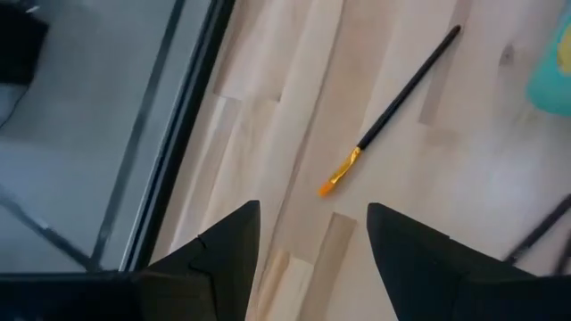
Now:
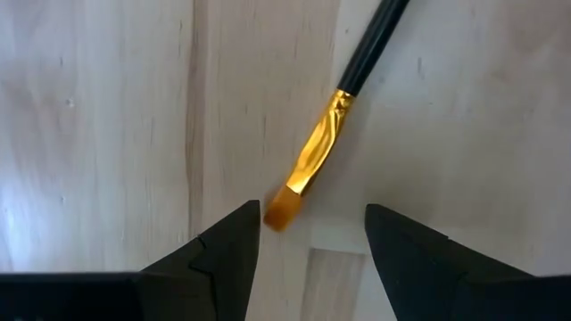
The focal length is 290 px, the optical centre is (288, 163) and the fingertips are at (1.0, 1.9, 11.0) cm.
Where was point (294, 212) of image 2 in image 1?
[330, 191]
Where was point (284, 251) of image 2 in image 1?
[319, 210]
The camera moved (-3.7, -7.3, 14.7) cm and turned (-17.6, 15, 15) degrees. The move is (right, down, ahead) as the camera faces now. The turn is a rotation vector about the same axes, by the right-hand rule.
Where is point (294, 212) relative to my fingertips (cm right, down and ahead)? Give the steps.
In image 1: (330, 191)
Lens distortion: small
Without the rotation = (330, 191) rotated by (17.6, -15, -15) degrees = (248, 99)
Shift in y = 99 − 212 = -113 px
Pixels from centre = 99 − 163 = -64 px
Depth = (focal length × move down − pixels from centre × move ahead) / shift = (290 × (-7.3) − (-64) × 14.7) / (-113) = (-2117 − (-940.8)) / (-113) = -1176.2 / (-113) = 10.4 cm
Right of the camera = (x − centre x) × depth / focal length = (294 − 288) × 10.4 / 290 = 0.2 cm
Down from the camera = (y − centre y) × depth / focal length = (212 − 163) × 10.4 / 290 = 1.8 cm
From the fingertips = (right, down, depth) − fingertips = (0.2, 1.8, 10.4) − (1.0, 1.9, 11.0) = (-0.8, -0.1, -0.6) cm
Between the fingers? yes
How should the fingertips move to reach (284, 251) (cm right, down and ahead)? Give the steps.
In image 1: (319, 210)
Lens distortion: small
Without the rotation = (319, 210) rotated by (17.6, -15, -15) degrees = (242, 121)
Shift in y = 121 − 251 = -130 px
Pixels from centre = 121 − 163 = -42 px
Depth = (focal length × move down − pixels from centre × move ahead) / shift = (290 × (-7.3) − (-42) × 14.7) / (-130) = (-2117 − (-617.4)) / (-130) = -1499.6 / (-130) = 11.5 cm
Right of the camera = (x − centre x) × depth / focal length = (284 − 288) × 11.5 / 290 = -0.2 cm
Down from the camera = (y − centre y) × depth / focal length = (251 − 163) × 11.5 / 290 = 3.5 cm
From the fingertips = (right, down, depth) − fingertips = (-0.2, 3.5, 11.5) − (1.0, 1.9, 11.0) = (-1.2, 1.6, 0.5) cm
Between the fingers? maybe
